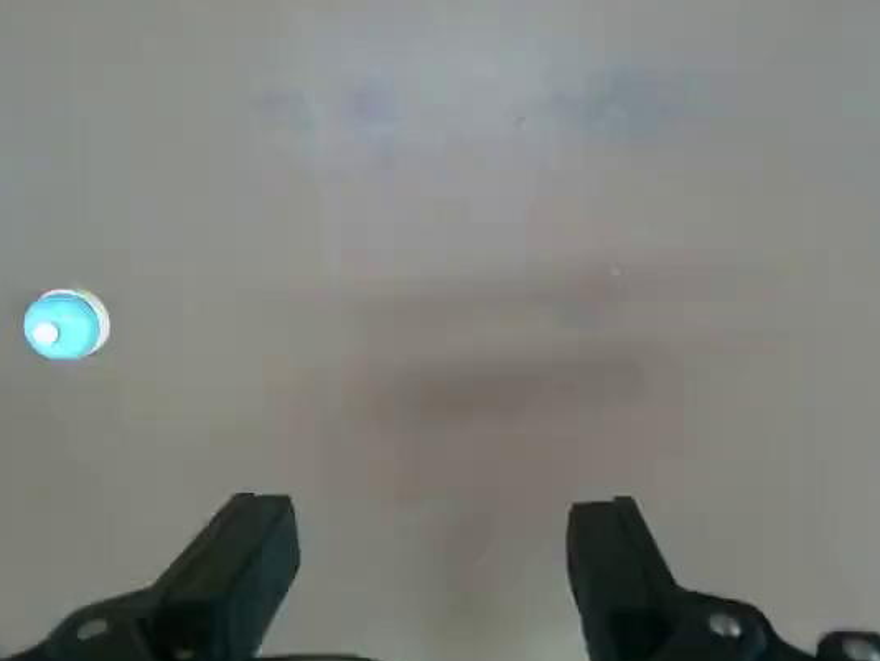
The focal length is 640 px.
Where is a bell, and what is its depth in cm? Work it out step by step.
Position in the image: (65, 322)
Edges: (66, 289), (66, 360)
Size in pixels = 360 - 289 = 71 px
Real size ≈ 6.2 cm
Distance = focal length × real size / size in pixels = 640 × 6.2 / 71 = 55.9 cm
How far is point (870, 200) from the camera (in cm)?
55.9
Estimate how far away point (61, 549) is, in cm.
62.2
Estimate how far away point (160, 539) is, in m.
0.620
